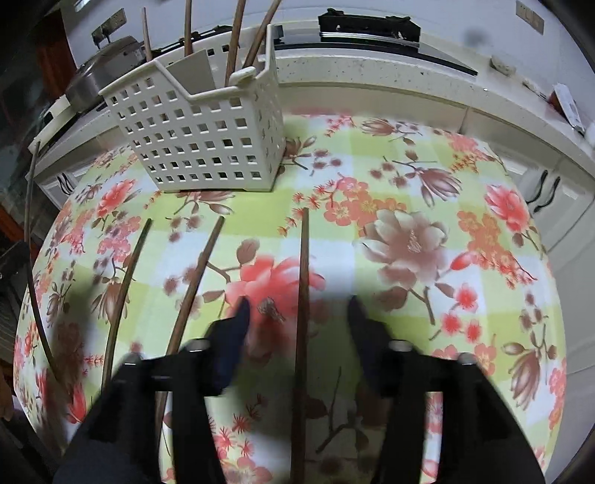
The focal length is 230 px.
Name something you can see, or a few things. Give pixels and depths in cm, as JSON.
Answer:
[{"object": "basket", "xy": [201, 145], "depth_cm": 17.0}]

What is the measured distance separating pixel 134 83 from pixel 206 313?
194 mm

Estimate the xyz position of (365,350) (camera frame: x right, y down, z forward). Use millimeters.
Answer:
(26, 41, 80)

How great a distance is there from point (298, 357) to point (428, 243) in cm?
13.6

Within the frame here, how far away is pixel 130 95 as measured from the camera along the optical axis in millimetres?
120

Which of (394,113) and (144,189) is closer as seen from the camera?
(144,189)

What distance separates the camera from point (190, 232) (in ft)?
0.647

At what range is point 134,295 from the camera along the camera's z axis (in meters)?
0.166

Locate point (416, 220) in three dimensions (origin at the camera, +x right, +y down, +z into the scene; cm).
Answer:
(10.5, -2.3, 18.4)

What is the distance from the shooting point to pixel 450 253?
6.42 inches

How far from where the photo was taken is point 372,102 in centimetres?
26.3

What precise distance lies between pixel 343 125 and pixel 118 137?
1.519ft

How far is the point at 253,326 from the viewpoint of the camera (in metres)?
0.148

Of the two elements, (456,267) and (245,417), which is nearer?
(245,417)

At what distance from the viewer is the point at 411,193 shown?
20.1cm

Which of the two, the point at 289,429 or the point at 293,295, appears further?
the point at 293,295

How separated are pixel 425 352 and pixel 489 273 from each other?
0.097 meters

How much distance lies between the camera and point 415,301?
146 mm
